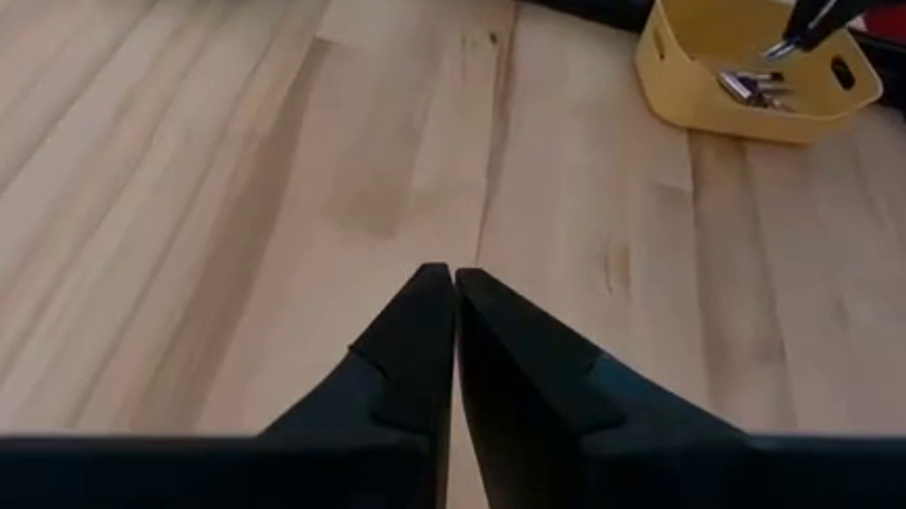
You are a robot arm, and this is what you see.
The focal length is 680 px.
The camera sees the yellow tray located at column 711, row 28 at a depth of 52.7 centimetres.
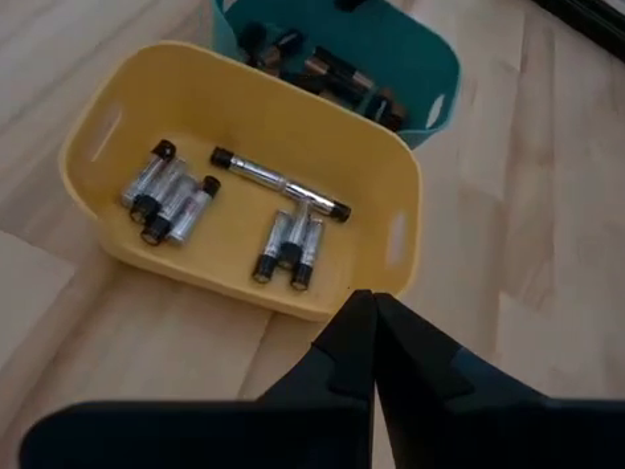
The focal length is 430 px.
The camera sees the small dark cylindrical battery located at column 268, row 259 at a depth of 23.1 centimetres.
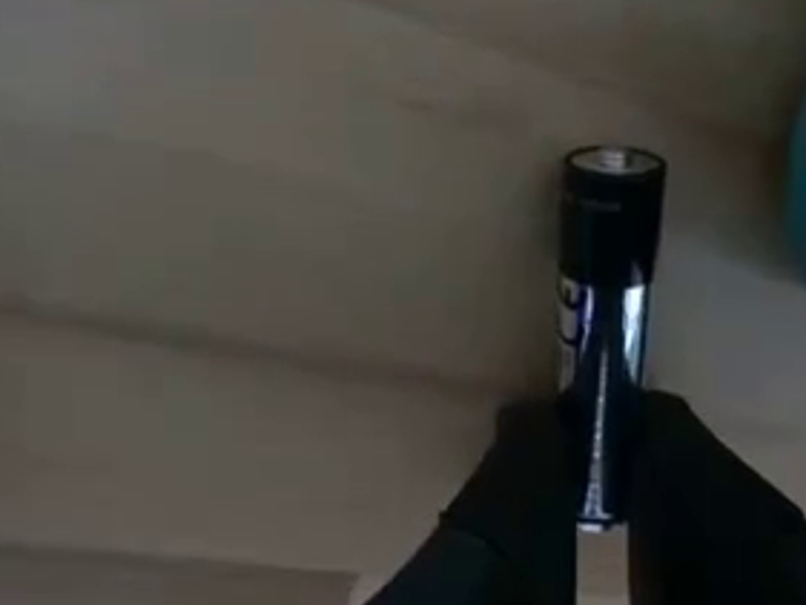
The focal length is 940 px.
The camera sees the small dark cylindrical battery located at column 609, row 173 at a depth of 9.3 centimetres.
